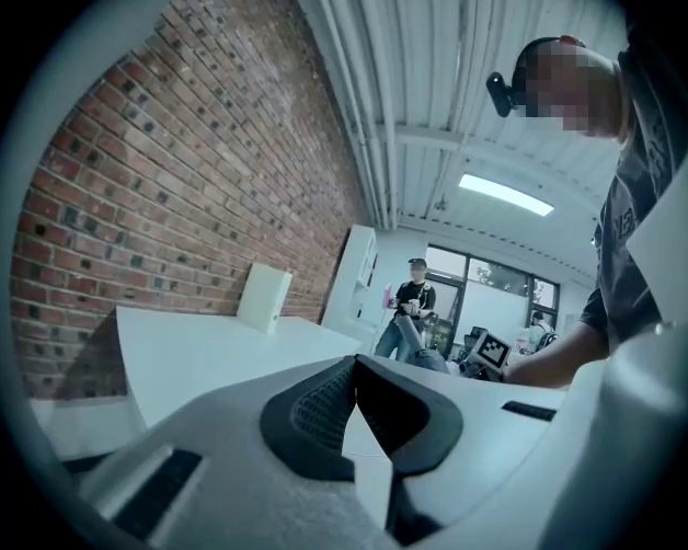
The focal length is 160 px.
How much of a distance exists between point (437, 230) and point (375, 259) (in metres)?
1.457

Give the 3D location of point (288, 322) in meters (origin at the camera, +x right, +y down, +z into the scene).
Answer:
(-0.392, 0.337, 1.119)

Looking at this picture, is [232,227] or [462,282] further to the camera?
[462,282]

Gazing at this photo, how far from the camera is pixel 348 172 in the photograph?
1.658 m

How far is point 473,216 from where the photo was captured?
2309mm

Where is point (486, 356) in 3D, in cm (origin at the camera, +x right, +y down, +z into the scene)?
(26.2, 15.1, 22.7)

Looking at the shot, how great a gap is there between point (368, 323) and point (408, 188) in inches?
85.40

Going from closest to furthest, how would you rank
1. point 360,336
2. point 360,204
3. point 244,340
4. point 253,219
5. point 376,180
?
point 244,340
point 253,219
point 360,336
point 376,180
point 360,204

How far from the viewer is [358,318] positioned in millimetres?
2596

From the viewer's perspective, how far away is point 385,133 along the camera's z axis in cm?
130.4

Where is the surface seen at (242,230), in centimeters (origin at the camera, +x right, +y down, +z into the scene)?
(-51.7, -22.6, 76.1)

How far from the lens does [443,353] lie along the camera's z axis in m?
2.743

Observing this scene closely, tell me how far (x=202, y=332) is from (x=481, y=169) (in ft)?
9.224

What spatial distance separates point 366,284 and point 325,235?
3.732ft

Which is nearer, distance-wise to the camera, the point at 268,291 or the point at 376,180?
the point at 268,291

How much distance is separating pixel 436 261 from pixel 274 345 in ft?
10.938

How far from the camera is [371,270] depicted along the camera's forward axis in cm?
259.3

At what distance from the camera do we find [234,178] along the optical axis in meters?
0.626

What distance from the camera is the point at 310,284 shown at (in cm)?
156.1

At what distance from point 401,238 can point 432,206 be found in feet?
2.803

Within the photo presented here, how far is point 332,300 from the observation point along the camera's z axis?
1878mm

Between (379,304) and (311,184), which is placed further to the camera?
(379,304)

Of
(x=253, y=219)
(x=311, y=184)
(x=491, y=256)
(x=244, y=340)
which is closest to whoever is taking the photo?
(x=244, y=340)
